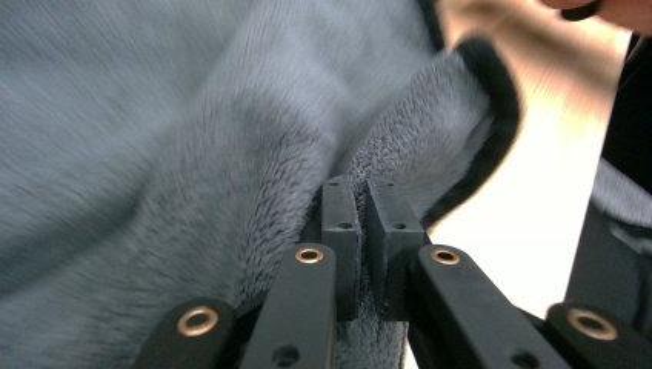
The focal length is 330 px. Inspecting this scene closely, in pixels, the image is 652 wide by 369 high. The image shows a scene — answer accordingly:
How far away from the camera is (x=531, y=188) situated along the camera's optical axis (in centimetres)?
18.3

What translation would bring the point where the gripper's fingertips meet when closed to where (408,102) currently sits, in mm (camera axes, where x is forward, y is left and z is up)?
(38, -28, 45)

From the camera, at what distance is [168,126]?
0.131 meters

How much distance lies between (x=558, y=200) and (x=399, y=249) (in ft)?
0.501

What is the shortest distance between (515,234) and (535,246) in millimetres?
11

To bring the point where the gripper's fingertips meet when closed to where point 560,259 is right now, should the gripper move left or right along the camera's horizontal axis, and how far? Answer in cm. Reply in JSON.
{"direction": "right", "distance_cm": 10.6}

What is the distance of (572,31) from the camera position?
264mm

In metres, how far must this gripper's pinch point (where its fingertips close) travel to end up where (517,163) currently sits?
0.126

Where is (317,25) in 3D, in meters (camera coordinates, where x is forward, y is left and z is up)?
(0.173, 0.005, 0.083)

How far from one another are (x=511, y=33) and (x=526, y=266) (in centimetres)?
18.4

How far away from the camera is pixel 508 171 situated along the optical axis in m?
0.184

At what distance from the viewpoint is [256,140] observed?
0.392 ft

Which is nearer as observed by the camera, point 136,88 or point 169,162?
point 169,162

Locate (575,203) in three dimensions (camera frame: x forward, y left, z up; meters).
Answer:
(0.185, -0.140, -0.010)

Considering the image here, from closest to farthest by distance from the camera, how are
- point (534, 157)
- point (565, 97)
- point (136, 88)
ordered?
1. point (136, 88)
2. point (534, 157)
3. point (565, 97)

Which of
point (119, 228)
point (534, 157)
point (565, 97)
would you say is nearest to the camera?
point (119, 228)

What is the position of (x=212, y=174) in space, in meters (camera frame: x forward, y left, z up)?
(0.111, 0.038, 0.003)

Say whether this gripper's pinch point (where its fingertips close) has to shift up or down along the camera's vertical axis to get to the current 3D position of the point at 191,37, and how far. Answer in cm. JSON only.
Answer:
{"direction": "up", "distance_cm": 8.0}

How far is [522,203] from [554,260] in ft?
0.102

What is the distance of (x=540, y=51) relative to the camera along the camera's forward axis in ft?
0.806

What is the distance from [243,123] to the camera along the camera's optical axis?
0.123 m

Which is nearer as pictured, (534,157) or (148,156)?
(148,156)

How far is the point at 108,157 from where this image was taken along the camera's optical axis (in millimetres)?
115

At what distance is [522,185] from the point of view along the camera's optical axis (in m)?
0.182

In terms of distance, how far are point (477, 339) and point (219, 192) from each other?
0.084m

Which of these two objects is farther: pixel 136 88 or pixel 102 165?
pixel 136 88
